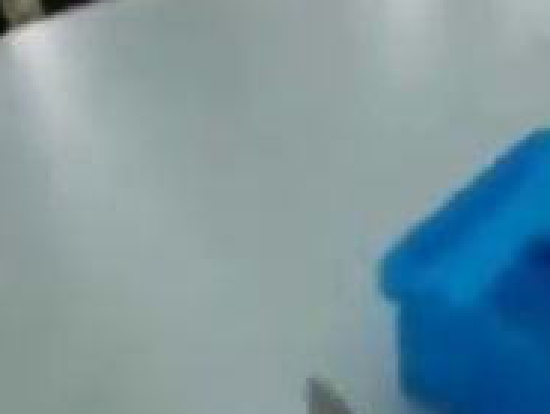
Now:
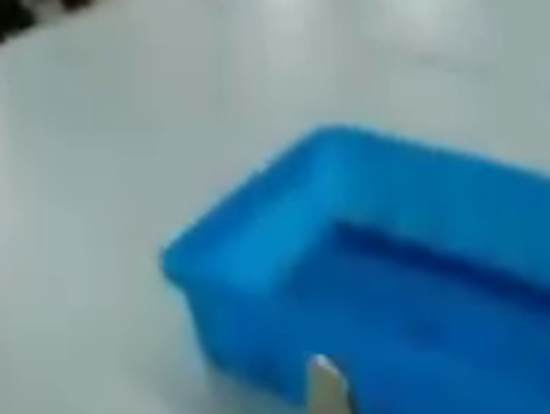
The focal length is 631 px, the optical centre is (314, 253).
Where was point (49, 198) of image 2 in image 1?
[191, 165]
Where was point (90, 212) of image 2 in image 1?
[243, 188]
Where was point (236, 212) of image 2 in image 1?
[458, 219]
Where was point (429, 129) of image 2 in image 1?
out of view
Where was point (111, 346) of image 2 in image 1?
[277, 357]
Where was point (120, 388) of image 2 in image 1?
[290, 412]
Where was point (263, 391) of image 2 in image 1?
out of view
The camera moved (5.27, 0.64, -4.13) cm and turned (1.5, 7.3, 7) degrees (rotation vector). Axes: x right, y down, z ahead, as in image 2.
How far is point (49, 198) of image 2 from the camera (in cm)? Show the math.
Same point in image 1: (191, 165)
Lens distortion: too large to triangulate
Estimated depth ≈ 38.0 cm
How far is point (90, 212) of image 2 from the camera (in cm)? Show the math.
Same point in image 1: (243, 188)
Lens distortion: too large to triangulate
Estimated depth ≈ 35.9 cm
